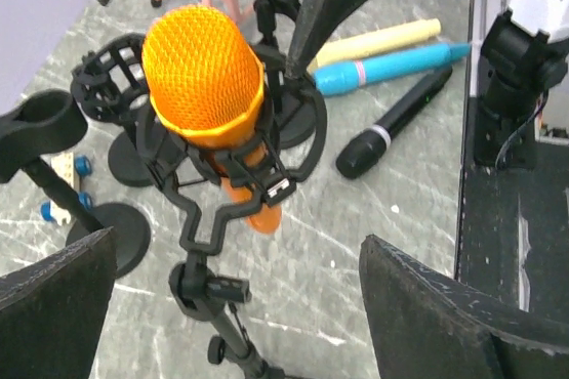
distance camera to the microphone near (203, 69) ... 6.5 inches.
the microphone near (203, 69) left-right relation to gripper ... Left.
